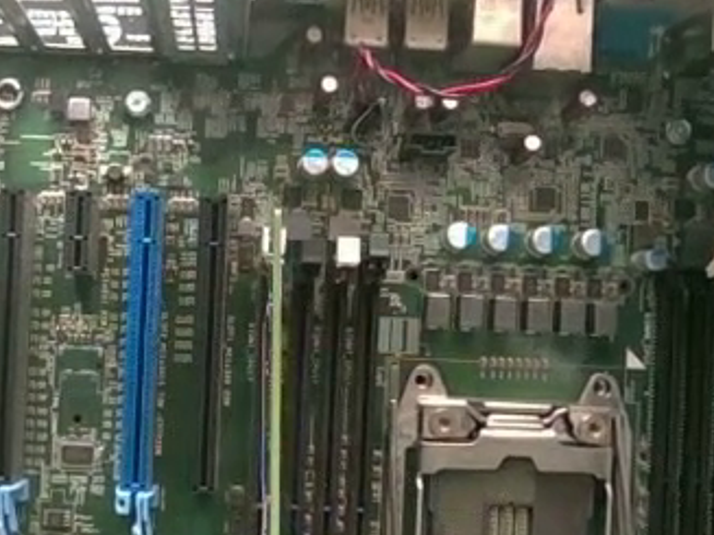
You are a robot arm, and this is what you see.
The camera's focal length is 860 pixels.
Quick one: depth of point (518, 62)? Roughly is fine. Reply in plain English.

In camera coordinates, point (518, 62) has a depth of 0.27 meters.

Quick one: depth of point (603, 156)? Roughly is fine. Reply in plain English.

In camera coordinates, point (603, 156) has a depth of 0.29 meters.

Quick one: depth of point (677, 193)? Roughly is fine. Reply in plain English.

In camera coordinates, point (677, 193) has a depth of 0.30 meters.

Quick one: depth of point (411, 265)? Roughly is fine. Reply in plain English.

In camera coordinates, point (411, 265) has a depth of 0.28 meters.

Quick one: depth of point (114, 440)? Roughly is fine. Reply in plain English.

In camera coordinates, point (114, 440) has a depth of 0.26 meters.

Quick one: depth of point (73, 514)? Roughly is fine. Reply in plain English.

In camera coordinates, point (73, 514) has a depth of 0.26 meters.

